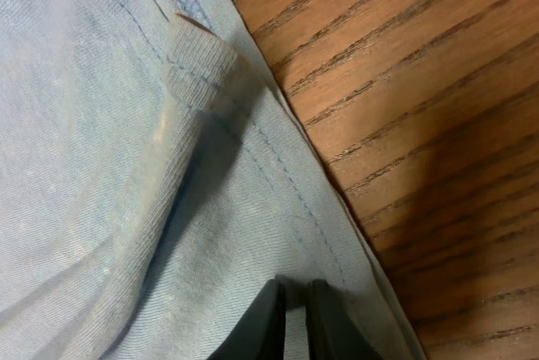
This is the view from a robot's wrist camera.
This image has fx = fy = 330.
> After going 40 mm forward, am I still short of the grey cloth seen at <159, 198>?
No
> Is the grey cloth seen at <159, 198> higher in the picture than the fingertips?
Yes.
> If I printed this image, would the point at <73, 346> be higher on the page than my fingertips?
No.
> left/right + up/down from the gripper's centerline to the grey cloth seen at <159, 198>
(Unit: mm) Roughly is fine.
42 mm left and 23 mm up.
